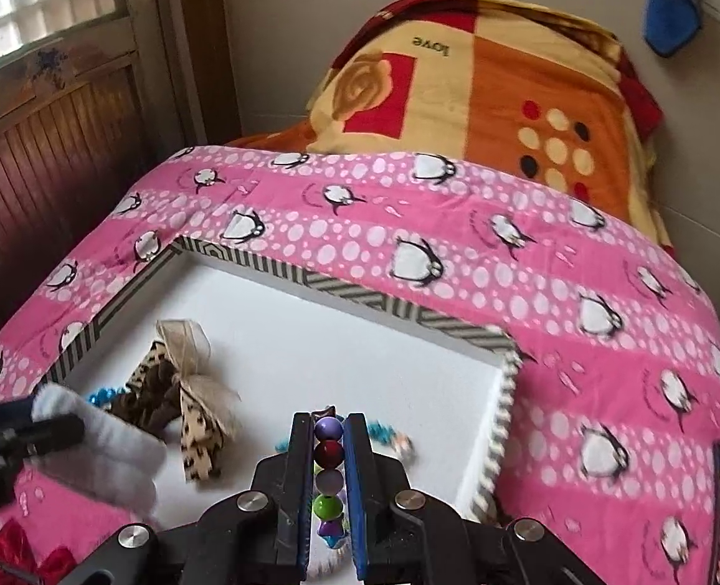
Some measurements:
[request] how far away is the surface at <111, 518> from the surface at <316, 119>
(Unit: millimetres)
[reply] 572 millimeters.
[request] Compared with the surface at <111, 518>, is the surface at <554, 276> closer to the camera? (yes/no)
[reply] No.
[request] What's the depth to the surface at <365, 430> (millimetres)?
[reply] 107 millimeters.
[request] How far off is the surface at <316, 119> from whoever took this picture (millimetres)?
[reply] 557 millimeters.
[request] Has the surface at <274, 573> got more than 40 millimeters of space between it and the camera? (yes/no)
[reply] Yes.
